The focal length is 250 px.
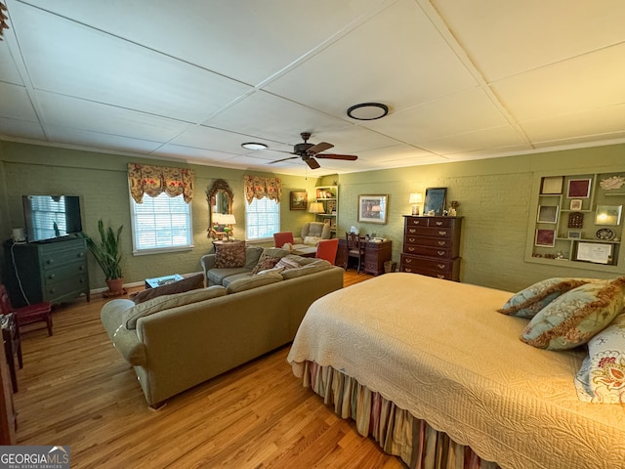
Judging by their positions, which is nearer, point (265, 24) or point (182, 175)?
point (265, 24)

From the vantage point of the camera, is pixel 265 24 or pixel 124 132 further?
pixel 124 132

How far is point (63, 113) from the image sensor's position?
2.50 meters

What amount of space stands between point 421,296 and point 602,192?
3540 mm

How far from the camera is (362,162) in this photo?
16.4ft

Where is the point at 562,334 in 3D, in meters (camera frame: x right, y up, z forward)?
(1.31, -0.52, 1.28)

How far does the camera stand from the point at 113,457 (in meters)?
1.51

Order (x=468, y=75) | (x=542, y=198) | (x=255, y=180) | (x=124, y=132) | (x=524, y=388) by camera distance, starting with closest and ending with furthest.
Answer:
(x=524, y=388) → (x=468, y=75) → (x=124, y=132) → (x=542, y=198) → (x=255, y=180)

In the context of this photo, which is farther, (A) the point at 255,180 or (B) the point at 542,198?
(A) the point at 255,180

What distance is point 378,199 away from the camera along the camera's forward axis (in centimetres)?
578

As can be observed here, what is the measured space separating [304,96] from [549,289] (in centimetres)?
226

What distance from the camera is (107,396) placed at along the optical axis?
6.53ft

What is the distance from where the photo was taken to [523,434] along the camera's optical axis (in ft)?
3.36

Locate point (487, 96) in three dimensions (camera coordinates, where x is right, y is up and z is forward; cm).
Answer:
(142, 112, 200)

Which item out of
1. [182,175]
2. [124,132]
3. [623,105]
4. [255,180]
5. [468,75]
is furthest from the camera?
[255,180]

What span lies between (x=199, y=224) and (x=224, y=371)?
3.83 metres

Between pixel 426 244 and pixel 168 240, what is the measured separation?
5.08 meters

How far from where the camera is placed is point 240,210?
19.4 ft

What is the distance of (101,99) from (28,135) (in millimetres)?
2312

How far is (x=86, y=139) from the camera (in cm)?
349

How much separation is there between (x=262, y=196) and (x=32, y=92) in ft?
13.9

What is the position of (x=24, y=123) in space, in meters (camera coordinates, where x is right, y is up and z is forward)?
(-3.28, 1.26, 2.80)

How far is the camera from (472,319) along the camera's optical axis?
1.72 meters
